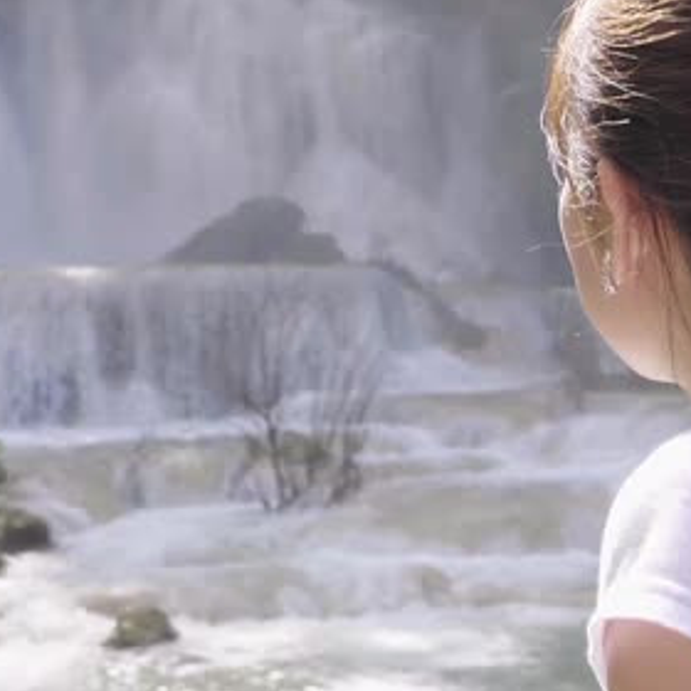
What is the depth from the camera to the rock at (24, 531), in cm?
614.5
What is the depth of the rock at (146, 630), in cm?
503.1
